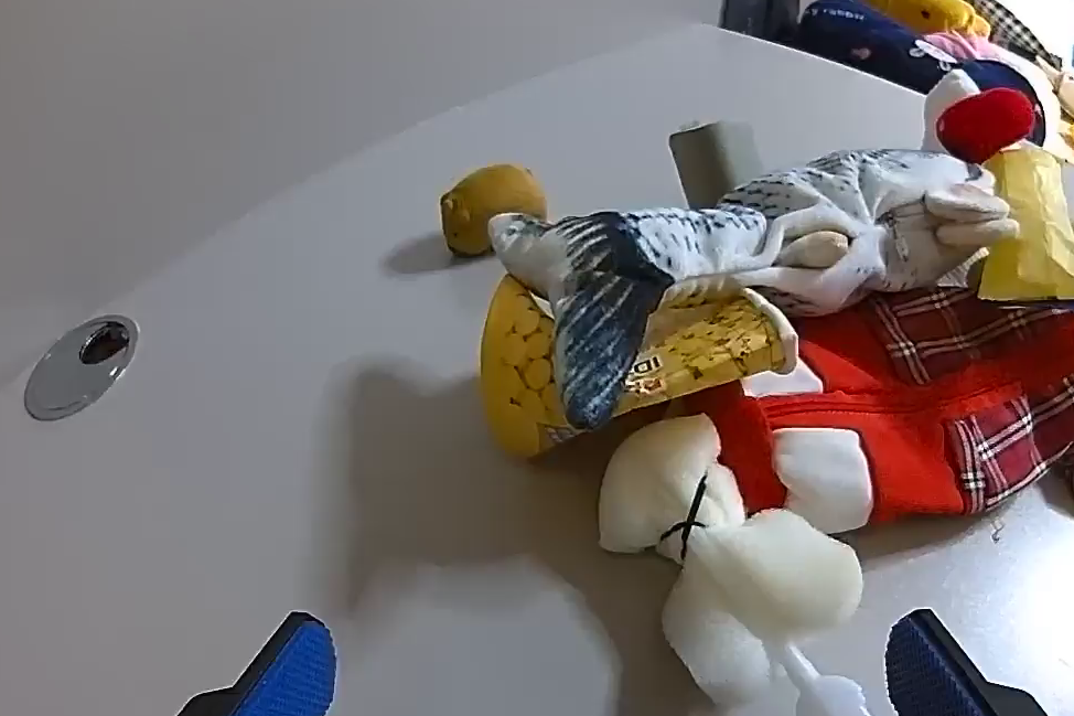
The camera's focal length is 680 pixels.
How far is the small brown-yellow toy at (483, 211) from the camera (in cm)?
27.8
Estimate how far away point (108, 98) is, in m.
0.21
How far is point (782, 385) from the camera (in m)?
0.19
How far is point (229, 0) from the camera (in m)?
0.23
